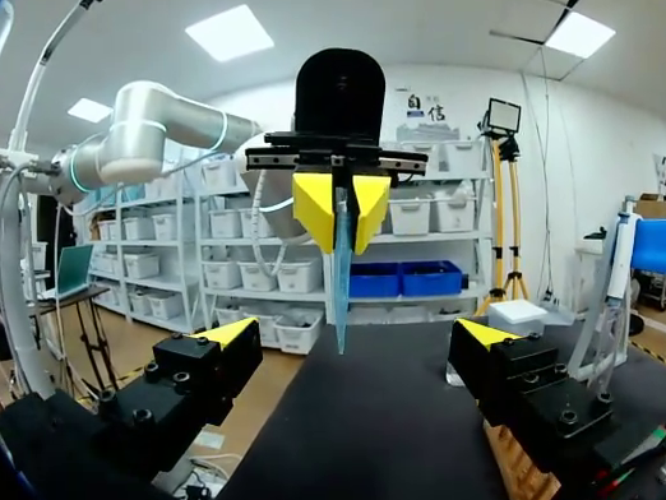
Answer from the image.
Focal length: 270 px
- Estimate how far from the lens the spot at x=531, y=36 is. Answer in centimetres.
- 126.5 centimetres.
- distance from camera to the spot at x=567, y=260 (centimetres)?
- 194.3 centimetres.
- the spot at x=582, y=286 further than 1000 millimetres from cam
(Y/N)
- Y.
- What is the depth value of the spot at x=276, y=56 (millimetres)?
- 2042 millimetres.
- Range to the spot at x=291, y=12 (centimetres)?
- 143.0 centimetres.
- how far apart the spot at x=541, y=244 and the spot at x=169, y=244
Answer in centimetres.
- 350.1 centimetres.
